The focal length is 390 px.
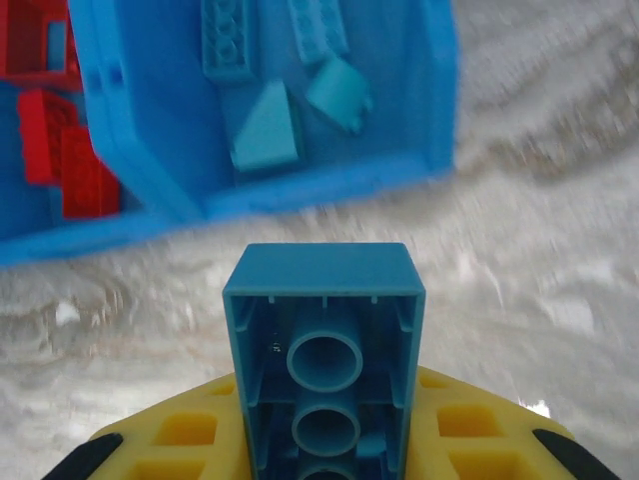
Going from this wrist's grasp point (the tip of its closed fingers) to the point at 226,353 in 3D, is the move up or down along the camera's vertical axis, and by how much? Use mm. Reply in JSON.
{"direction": "down", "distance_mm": 46}

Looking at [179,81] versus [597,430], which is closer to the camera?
[179,81]

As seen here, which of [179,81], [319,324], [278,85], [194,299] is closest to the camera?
[319,324]

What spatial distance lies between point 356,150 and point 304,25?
3.41 inches

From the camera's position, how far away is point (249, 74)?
263mm

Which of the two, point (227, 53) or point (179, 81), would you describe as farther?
point (227, 53)

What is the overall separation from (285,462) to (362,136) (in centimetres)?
22.0

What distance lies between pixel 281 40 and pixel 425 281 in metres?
0.194

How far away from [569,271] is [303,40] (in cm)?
22.5

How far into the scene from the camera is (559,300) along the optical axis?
0.804 feet

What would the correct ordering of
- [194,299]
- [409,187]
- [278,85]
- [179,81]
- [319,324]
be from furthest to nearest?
[194,299], [409,187], [278,85], [179,81], [319,324]

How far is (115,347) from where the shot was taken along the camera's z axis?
297mm

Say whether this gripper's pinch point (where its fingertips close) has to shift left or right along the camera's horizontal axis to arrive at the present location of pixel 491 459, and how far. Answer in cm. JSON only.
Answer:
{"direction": "right", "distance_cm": 2.5}

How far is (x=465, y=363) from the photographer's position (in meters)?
0.254

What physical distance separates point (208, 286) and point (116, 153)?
13.0cm

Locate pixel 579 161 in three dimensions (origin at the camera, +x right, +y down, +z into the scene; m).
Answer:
(0.163, -0.050, 0.244)

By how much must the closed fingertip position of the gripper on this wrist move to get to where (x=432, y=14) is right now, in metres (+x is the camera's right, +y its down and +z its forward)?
(0.043, -0.124, 0.058)

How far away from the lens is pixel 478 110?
0.254 m

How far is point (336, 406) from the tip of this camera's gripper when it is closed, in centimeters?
2.6

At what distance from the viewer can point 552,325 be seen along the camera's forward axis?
0.806ft

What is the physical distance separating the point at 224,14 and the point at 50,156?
15.5cm

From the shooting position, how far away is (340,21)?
246mm

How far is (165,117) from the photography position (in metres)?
0.198

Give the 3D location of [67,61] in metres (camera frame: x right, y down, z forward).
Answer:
(-0.178, -0.125, 0.270)

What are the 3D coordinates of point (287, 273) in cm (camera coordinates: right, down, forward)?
(-0.6, 0.6, 6.6)

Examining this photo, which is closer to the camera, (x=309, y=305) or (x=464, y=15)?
(x=309, y=305)

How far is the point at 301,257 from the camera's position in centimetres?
7.3
